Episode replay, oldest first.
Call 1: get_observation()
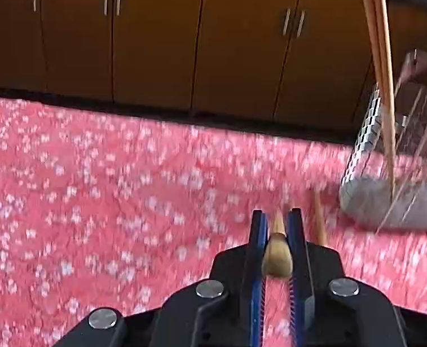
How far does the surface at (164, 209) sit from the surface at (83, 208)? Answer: 7.9 centimetres.
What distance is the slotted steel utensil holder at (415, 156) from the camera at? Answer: 29.1 centimetres.
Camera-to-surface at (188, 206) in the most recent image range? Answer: 33.4 centimetres.
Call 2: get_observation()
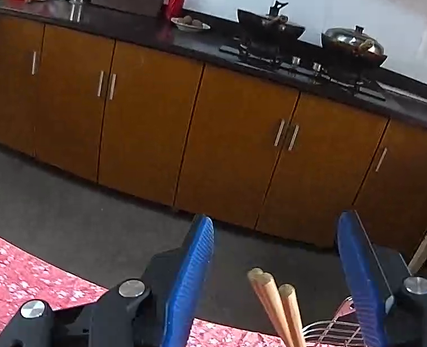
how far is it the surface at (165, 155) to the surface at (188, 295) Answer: 136.9 centimetres.
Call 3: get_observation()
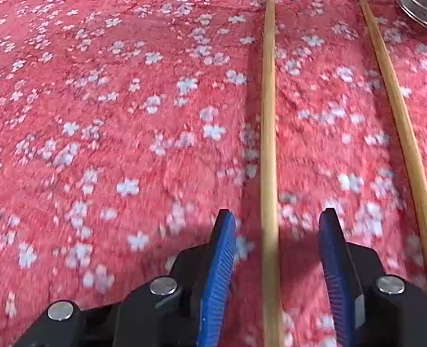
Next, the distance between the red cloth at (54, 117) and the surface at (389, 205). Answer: 17.6 centimetres.
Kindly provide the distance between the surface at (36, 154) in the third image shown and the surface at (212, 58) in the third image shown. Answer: 11.1 centimetres.
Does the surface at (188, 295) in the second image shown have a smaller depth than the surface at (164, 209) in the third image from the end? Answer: Yes.
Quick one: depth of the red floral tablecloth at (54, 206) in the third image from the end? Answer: 31.3 centimetres.
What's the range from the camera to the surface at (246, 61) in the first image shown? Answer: 138.5 centimetres.
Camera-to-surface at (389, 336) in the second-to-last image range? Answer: 6.4 centimetres.
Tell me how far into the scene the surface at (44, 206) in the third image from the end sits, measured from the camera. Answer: 31.2 centimetres.
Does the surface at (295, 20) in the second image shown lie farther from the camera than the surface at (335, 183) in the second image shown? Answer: Yes.
